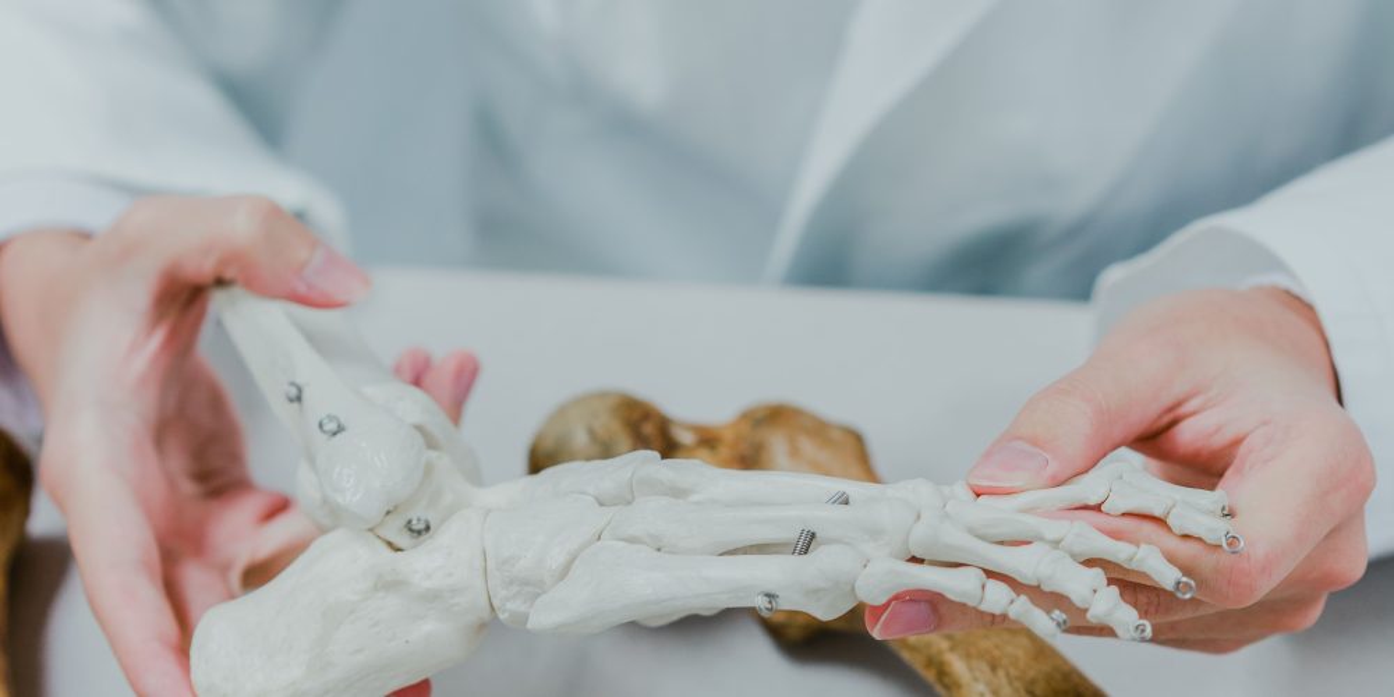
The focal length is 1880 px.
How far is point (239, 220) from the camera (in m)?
0.51
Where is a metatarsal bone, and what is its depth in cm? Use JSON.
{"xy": [692, 586], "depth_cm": 41.3}
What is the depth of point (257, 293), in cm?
50.9
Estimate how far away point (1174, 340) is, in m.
0.46
